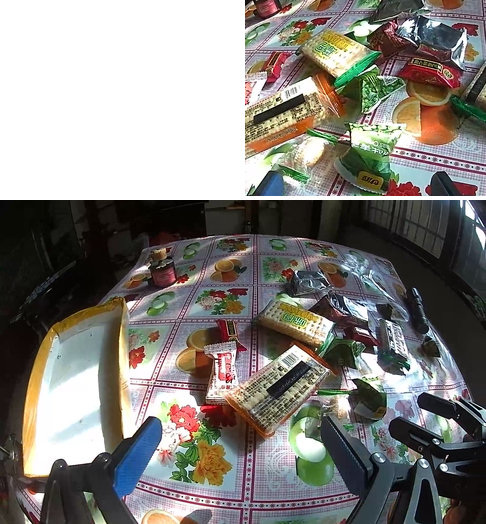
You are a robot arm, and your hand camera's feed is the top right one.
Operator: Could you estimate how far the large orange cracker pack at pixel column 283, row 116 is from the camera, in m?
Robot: 0.206
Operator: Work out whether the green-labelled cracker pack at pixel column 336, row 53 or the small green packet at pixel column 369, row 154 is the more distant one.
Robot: green-labelled cracker pack
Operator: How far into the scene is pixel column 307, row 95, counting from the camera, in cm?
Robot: 22.0
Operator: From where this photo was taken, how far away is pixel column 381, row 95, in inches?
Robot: 8.1
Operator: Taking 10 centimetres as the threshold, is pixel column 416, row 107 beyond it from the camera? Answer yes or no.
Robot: yes
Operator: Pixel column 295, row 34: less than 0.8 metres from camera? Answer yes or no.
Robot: yes
